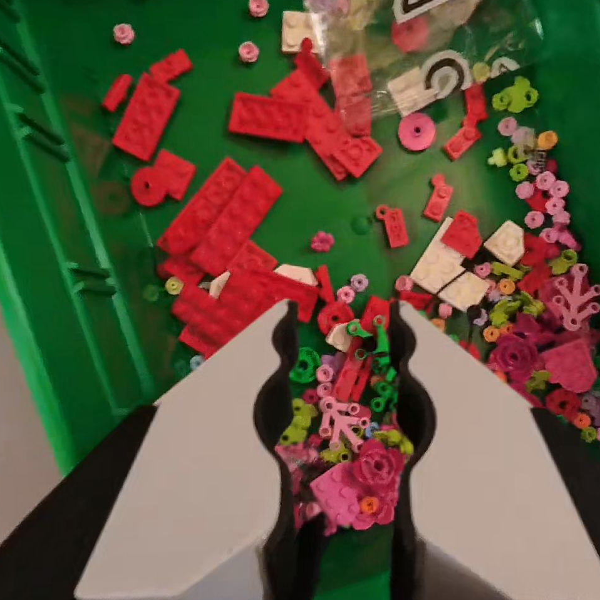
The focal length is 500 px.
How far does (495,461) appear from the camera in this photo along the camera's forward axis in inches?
3.06

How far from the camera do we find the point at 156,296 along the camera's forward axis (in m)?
0.22

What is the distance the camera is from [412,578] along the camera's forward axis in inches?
2.70

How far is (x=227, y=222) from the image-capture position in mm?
221

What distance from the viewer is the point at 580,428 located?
0.725 ft

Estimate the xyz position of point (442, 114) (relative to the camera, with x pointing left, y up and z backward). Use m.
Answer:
(-0.066, 0.082, -0.231)

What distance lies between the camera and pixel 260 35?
235mm

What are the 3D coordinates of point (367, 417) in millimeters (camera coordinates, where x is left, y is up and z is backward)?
(-32, -53, -220)

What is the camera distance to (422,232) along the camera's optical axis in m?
0.23

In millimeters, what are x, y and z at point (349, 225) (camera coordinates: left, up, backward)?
(-24, 32, -229)

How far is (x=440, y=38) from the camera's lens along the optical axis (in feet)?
0.71

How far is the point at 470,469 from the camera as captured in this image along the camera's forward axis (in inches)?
3.02
